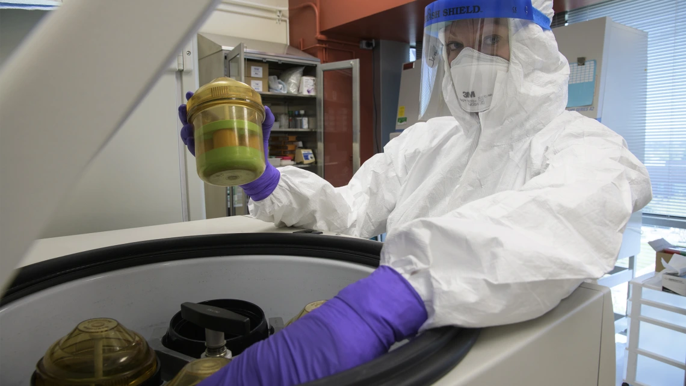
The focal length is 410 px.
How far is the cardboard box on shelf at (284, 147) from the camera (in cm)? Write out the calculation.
Opposite edges: (269, 147), (296, 147)
Real span ~ 26.0 cm
Apparent span = 296 - 269 = 27 px
Distance = focal length * real span / apparent span = 410 * 26.0 / 27 = 394.8 cm
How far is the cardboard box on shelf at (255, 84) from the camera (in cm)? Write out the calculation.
Opposite edges: (246, 83), (268, 84)
Real span ~ 17.9 cm
Apparent span = sqrt((268 - 246)**2 + (84 - 83)**2) = 22 px
Distance = focal length * real span / apparent span = 410 * 17.9 / 22 = 333.6 cm
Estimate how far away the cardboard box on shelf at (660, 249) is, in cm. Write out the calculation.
Opposite edges: (653, 240), (660, 271)
Real span ~ 14.1 cm
Apparent span = sqrt((660 - 653)**2 + (271 - 240)**2) = 32 px
Distance = focal length * real span / apparent span = 410 * 14.1 / 32 = 180.7 cm
